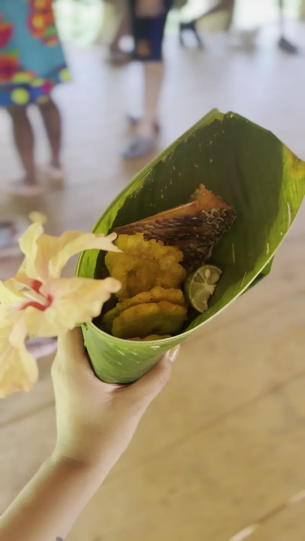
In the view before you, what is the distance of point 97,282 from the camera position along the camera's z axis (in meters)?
0.23

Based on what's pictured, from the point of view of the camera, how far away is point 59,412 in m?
0.52

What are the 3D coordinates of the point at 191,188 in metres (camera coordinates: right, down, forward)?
(0.04, -0.09, 0.43)

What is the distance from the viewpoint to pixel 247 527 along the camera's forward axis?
0.60 meters

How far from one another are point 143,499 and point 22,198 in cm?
96

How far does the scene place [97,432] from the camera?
475 millimetres

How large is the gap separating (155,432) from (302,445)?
0.26 metres

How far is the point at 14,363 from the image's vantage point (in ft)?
0.79

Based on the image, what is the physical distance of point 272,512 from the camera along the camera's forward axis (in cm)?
62

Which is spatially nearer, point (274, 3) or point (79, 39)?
point (79, 39)

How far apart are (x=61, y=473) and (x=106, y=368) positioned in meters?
0.16

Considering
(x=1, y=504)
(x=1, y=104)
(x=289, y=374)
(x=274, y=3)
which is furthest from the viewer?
(x=274, y=3)

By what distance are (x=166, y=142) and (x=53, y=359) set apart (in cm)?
103

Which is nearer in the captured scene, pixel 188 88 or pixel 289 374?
pixel 289 374

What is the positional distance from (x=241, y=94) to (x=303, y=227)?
1039 millimetres

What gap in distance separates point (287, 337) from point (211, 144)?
0.56m

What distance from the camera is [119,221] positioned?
40 cm

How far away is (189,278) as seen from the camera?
1.26 ft

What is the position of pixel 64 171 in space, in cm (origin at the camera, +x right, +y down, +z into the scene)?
(-30, -34, 135)

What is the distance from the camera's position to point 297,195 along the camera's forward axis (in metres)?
0.34

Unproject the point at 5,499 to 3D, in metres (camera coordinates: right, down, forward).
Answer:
(-0.23, 0.36, 0.61)

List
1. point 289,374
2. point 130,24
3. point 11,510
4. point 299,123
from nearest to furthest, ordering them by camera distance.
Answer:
point 11,510, point 289,374, point 130,24, point 299,123
